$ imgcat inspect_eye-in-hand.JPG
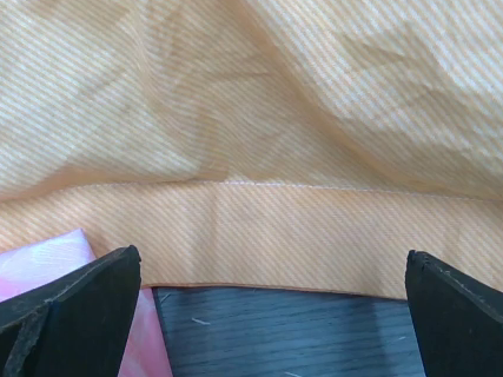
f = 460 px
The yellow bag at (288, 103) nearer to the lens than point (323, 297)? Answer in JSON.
{"value": true}
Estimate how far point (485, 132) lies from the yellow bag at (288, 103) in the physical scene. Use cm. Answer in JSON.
{"value_cm": 6.6}
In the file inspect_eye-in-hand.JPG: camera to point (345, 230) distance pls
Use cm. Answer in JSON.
{"value_cm": 18.5}
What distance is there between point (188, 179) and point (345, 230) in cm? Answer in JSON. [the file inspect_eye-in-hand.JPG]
{"value_cm": 6.7}
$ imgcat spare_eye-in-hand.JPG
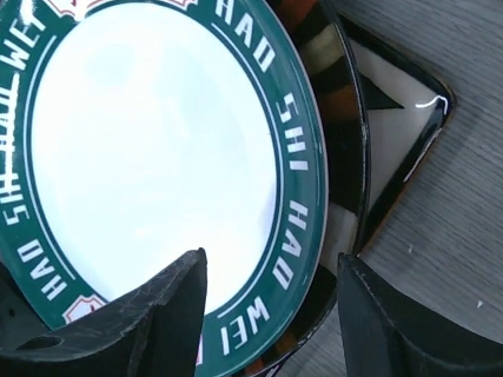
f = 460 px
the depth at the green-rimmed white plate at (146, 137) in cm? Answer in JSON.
{"value_cm": 22.5}
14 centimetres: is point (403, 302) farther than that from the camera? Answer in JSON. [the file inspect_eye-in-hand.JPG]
{"value": true}
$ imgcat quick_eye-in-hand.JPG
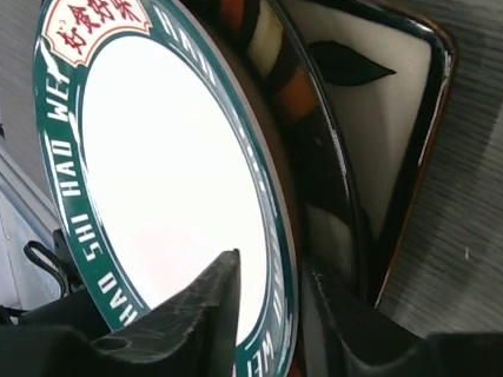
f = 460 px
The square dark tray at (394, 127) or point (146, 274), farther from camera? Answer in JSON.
{"value": "point (146, 274)"}
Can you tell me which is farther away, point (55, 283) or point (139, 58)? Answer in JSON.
{"value": "point (55, 283)"}
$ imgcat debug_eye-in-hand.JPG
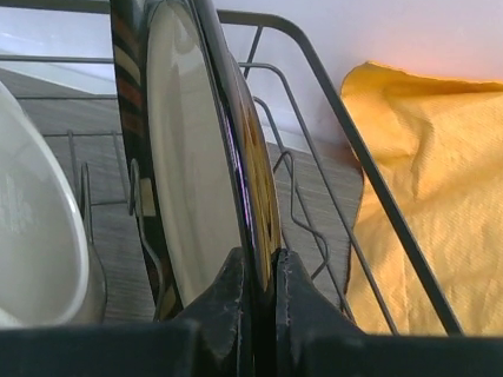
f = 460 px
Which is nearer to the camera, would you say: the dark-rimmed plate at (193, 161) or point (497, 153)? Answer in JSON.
{"value": "dark-rimmed plate at (193, 161)"}
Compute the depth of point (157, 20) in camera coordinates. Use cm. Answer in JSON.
{"value_cm": 19.0}
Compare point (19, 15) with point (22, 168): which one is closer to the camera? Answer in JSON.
{"value": "point (22, 168)"}
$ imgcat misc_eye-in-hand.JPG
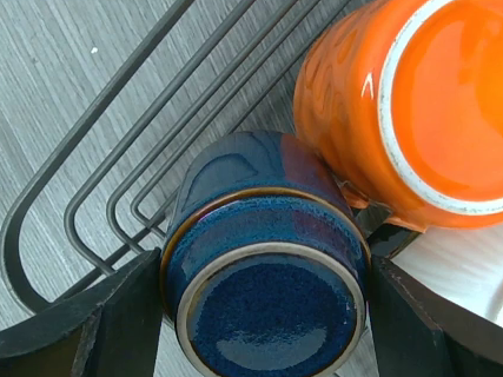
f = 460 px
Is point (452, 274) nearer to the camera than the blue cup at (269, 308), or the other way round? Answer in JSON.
{"value": "blue cup at (269, 308)"}
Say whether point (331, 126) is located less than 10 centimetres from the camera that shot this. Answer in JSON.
{"value": false}
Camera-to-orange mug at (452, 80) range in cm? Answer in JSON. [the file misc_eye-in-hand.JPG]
{"value_cm": 13.3}
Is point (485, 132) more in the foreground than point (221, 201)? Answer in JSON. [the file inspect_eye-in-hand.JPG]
{"value": true}
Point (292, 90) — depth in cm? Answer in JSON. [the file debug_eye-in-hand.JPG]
{"value_cm": 41.4}
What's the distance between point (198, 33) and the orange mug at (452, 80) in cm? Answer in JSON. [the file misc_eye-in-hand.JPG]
{"value_cm": 13.9}
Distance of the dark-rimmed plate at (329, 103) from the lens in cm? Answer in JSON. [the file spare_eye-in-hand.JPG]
{"value_cm": 16.4}
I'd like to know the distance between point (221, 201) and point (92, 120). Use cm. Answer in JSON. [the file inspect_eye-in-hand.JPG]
{"value_cm": 5.9}
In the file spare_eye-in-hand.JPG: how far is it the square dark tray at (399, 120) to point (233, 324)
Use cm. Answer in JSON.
{"value_cm": 10.8}
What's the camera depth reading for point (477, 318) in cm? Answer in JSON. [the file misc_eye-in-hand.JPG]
{"value_cm": 8.8}
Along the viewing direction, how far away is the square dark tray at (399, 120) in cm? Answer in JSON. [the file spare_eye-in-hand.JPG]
{"value_cm": 16.8}
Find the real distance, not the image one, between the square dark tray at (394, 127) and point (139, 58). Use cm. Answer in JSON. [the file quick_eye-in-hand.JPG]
{"value_cm": 11.6}
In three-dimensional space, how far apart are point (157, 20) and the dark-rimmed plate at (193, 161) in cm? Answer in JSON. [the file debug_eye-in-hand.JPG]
{"value_cm": 5.9}
